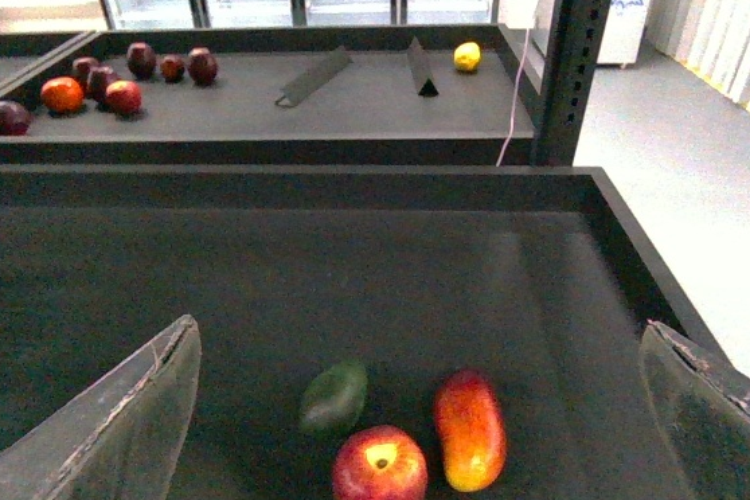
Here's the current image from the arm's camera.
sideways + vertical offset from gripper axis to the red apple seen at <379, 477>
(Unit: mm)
To center the red apple seen at <379, 477> on the tool axis, the gripper moves 5 millimetres left and 333 millimetres down.
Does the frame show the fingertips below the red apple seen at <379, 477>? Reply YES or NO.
NO.
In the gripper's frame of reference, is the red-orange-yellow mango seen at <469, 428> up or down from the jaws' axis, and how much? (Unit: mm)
You'd move 338 millimetres down.
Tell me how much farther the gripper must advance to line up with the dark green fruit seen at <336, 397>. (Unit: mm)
284 millimetres from the fingertips.
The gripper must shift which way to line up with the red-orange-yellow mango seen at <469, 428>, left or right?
From what I can see, right.
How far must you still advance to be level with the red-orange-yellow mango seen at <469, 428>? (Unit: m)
Roughly 0.249 metres ahead of the tips.
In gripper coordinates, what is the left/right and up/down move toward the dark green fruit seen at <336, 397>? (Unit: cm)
It's 4.6 centimetres left and 33.7 centimetres down in the gripper's frame.
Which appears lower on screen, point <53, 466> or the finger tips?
Point <53, 466> is lower in the shot.
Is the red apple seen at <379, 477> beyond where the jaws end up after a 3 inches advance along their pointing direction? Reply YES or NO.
YES.
